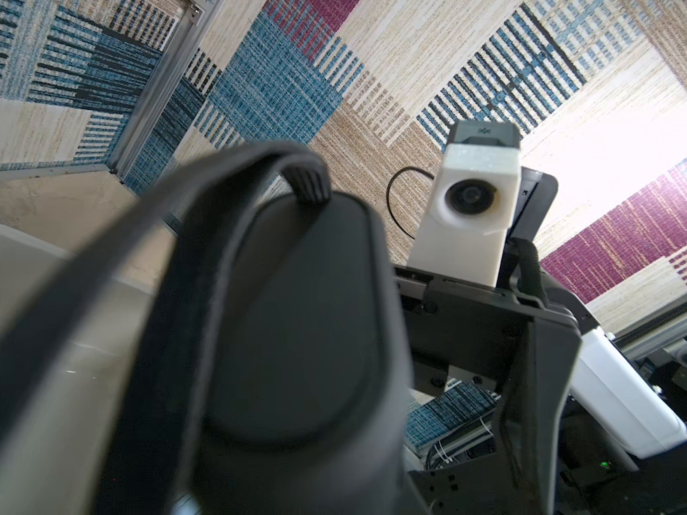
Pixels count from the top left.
If I'm looking through this camera, how far away is the surface at 134,133?
Answer:
22.6 inches
What's the camera's distance to the surface at 177,66?
Answer:
20.8 inches
Can you tell if the surface at 44,167 is more than 14 inches away from the camera? True or false?
Answer:
True
I need to know which of the surface at 470,192 and the surface at 249,19 is farther from the camera.
Answer:
The surface at 249,19
